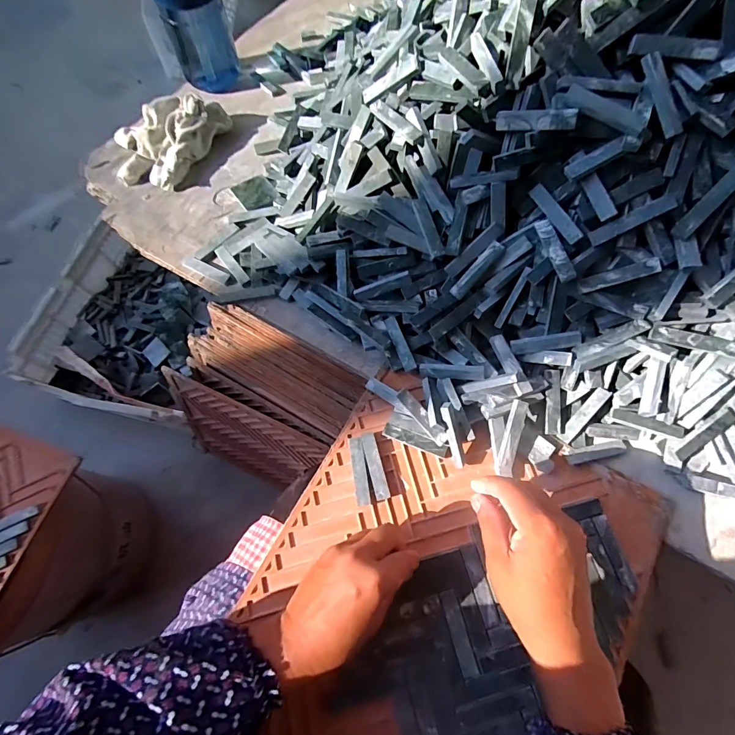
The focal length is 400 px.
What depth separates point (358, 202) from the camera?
41.4cm

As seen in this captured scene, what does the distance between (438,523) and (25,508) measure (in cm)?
46.6

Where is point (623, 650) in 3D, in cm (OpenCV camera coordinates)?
(20.3, 22.5, 31.6)

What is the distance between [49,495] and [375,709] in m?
0.432

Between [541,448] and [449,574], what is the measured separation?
14.2 cm

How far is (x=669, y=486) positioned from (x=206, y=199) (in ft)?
1.902

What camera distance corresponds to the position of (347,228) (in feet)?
1.342

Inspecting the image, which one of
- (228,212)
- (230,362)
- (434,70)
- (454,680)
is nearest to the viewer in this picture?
(454,680)

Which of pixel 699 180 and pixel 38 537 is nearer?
pixel 699 180

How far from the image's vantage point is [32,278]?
864mm

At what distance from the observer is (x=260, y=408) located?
584 mm

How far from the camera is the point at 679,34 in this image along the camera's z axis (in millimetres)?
297

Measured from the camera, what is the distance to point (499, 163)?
34.4cm

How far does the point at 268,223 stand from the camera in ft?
1.544

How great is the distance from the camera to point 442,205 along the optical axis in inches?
15.10

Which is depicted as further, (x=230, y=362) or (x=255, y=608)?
(x=230, y=362)

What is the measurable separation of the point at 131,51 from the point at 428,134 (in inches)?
64.79

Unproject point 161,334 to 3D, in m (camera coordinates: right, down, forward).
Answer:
(-0.411, -0.066, 0.793)

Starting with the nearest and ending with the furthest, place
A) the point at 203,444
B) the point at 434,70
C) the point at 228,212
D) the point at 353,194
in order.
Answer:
the point at 434,70 < the point at 353,194 < the point at 228,212 < the point at 203,444

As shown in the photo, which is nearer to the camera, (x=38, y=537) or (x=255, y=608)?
(x=255, y=608)

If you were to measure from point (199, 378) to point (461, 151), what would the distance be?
1.569 feet

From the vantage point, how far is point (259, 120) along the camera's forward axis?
20.98 inches

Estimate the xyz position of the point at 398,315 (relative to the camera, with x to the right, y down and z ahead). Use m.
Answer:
(0.032, -0.054, 0.416)
